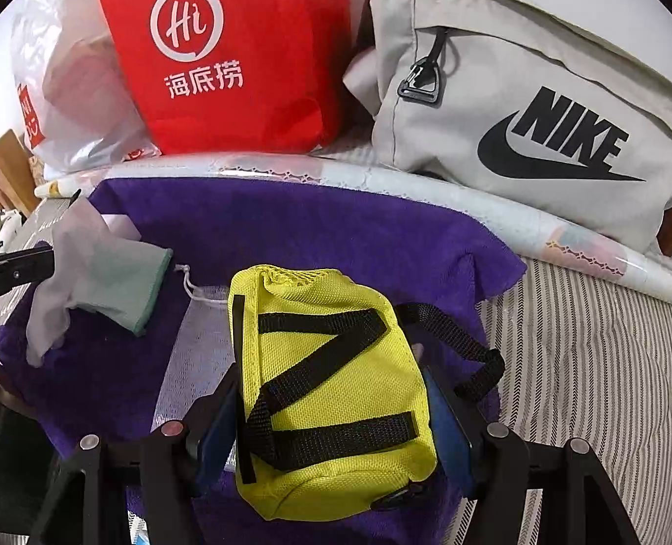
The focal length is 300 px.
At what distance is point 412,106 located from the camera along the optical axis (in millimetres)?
189

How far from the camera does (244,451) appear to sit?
8.6 centimetres

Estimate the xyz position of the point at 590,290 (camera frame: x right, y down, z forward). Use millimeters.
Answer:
(202, 11, 177)

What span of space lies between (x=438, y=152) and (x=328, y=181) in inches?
3.22

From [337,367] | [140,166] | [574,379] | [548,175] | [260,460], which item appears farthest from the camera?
[140,166]

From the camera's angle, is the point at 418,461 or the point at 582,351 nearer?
the point at 418,461

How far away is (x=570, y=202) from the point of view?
16.7 centimetres

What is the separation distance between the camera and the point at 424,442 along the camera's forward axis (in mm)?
90

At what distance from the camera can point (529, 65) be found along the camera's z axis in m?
0.135

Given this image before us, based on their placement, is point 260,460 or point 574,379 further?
point 574,379

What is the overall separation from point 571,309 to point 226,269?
9.72 inches

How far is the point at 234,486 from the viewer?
0.114 metres

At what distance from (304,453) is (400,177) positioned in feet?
0.570

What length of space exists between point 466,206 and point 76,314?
0.943 ft

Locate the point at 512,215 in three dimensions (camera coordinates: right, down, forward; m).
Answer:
(0.118, -0.040, 0.176)

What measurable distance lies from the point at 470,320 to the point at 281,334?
0.288 ft

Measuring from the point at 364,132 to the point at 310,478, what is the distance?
11.71 inches

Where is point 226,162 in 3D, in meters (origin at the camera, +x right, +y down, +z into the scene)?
(-0.087, -0.089, 0.220)

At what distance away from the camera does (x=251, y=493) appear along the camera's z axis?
77 millimetres

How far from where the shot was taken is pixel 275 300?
12.2cm

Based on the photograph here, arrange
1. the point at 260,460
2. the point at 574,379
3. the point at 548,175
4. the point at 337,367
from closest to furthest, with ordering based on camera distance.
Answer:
the point at 260,460 < the point at 337,367 < the point at 574,379 < the point at 548,175

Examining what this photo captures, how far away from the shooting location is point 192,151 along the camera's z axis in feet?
0.979
